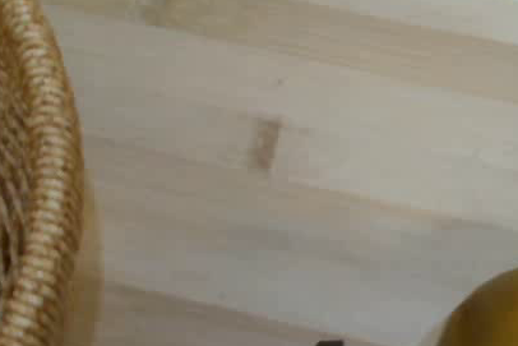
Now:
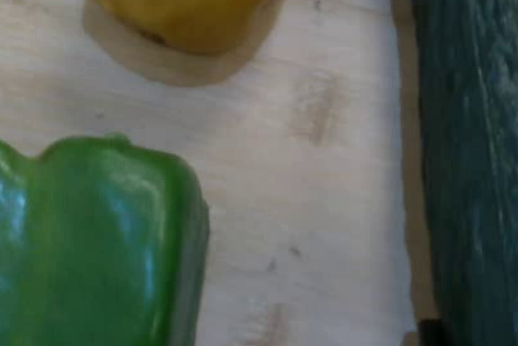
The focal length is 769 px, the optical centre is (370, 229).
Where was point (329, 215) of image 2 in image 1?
out of view
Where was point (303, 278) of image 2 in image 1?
out of view
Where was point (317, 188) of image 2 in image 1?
out of view
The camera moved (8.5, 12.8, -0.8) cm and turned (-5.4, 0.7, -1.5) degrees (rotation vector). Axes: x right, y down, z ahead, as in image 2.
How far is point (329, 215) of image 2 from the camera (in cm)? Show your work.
Match in image 1: out of view, so can't triangulate
Depth by eye: about 22.1 cm
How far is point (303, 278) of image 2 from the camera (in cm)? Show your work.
Match in image 1: out of view, so can't triangulate
Depth by eye: about 21.5 cm
